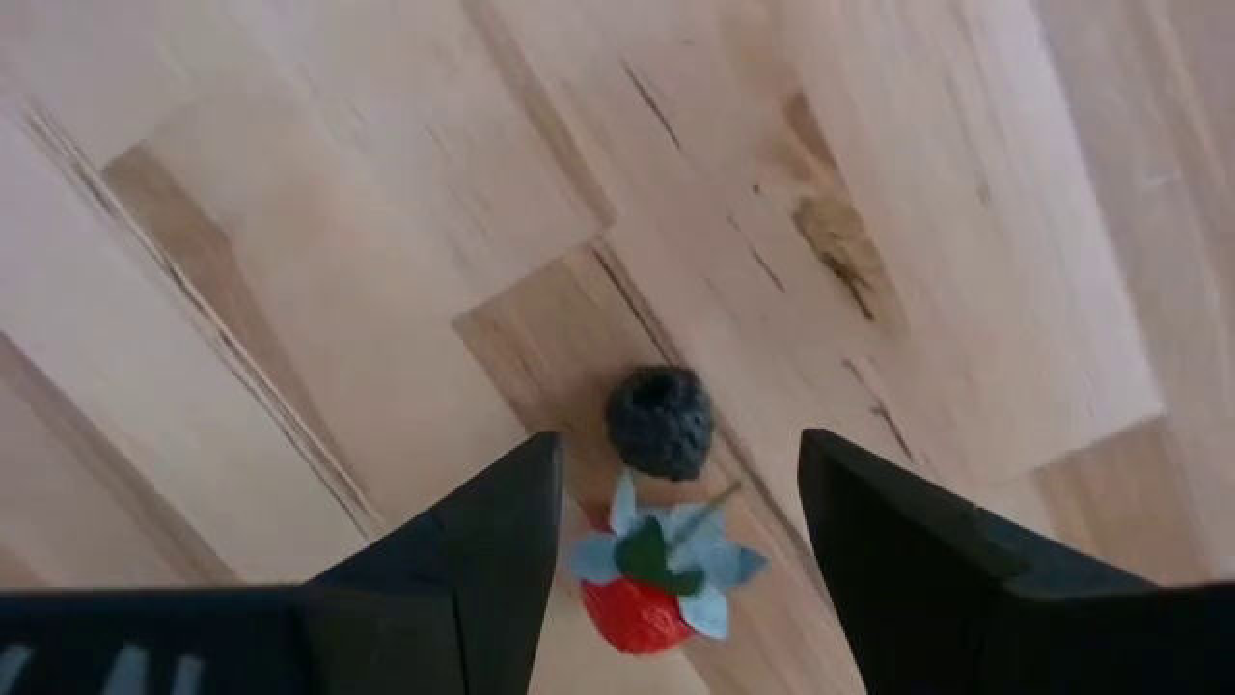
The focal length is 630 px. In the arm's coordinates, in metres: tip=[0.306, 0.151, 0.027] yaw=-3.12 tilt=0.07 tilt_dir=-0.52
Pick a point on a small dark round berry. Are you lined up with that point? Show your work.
Small dark round berry: at (658, 419)
Where the gripper would land: (684, 411)
Gap right in the picture ≈ -0.005 m
Gap up in the picture ≈ -0.002 m
Picture right, in the arm's axes = (cos(yaw), sin(yaw)) = (cos(-3.12), sin(-3.12)) = (-1.000, -0.022)
Picture up, in the arm's axes = (-sin(yaw), cos(yaw)) = (0.022, -1.000)
Move = gap right × picture right + gap up × picture up = -0.005 × (-1.000, -0.022) + (-0.002) × (0.022, -1.000) = (0.005, 0.002) m
New position = tip + move = (0.306, 0.151) + (0.005, 0.002) = (0.311, 0.153) m
Length of the move = √(0.005² + 0.002²) = 0.005 m
Lined up (within 0.02 m)? 0.005 < 0.02, so yes
